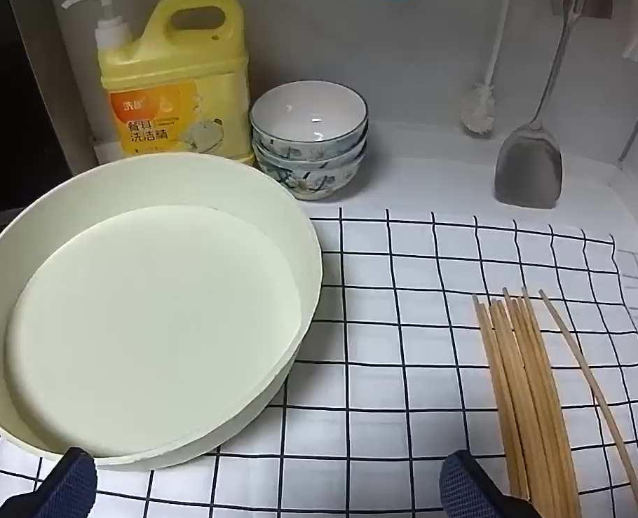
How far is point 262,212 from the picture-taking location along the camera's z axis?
37.9 centimetres

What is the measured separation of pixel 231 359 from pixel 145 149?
240 mm

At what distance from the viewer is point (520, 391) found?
32.3 cm

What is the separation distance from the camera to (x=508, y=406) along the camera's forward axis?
313 millimetres

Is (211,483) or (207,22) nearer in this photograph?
(211,483)

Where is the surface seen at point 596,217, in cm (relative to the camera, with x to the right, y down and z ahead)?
(38.3, -7.3, 50.6)

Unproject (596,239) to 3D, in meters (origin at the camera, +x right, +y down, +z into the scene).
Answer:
(0.327, -0.037, 0.431)

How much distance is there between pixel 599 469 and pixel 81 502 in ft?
1.243

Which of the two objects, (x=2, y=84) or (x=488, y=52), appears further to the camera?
(x=488, y=52)

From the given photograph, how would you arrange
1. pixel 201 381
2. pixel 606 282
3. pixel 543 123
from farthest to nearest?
pixel 543 123 > pixel 606 282 > pixel 201 381

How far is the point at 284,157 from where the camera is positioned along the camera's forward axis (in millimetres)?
406

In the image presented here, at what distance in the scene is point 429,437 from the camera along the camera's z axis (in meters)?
0.297

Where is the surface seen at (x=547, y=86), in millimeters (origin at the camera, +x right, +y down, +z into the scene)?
(257, -201, 408)

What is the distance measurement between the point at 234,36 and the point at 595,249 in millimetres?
439

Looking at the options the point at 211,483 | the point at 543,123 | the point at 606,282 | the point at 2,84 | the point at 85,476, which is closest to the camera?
the point at 85,476

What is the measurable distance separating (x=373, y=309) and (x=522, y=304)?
15.3cm

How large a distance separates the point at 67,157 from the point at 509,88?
1.702 ft

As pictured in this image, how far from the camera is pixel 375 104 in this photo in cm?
49.3

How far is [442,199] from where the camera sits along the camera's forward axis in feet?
1.603

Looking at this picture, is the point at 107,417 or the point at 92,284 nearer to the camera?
the point at 107,417

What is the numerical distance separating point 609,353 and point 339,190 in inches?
13.36

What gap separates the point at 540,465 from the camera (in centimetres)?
27.9

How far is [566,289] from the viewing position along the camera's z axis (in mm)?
406
